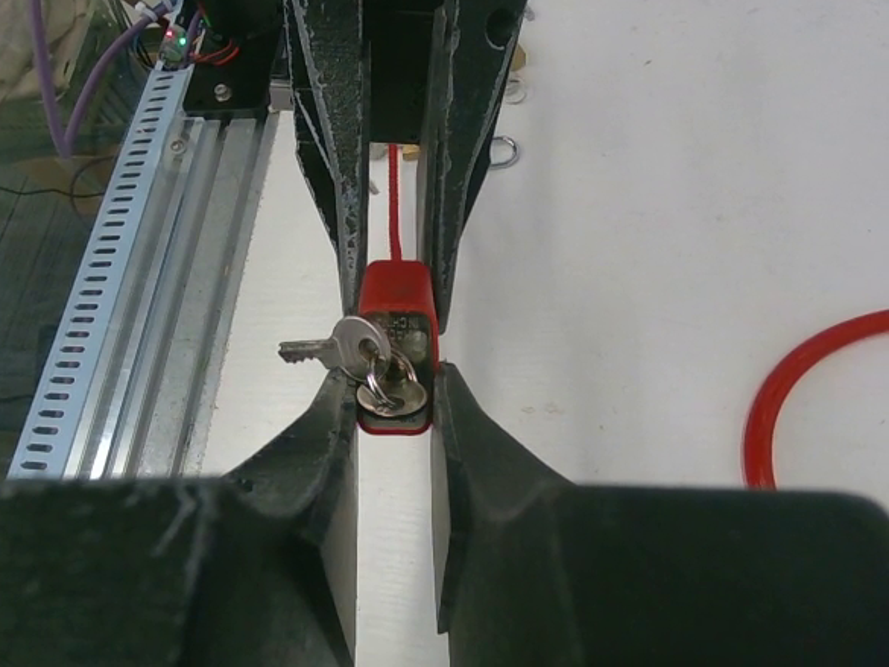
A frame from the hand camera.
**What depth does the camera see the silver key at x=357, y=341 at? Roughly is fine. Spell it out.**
five inches

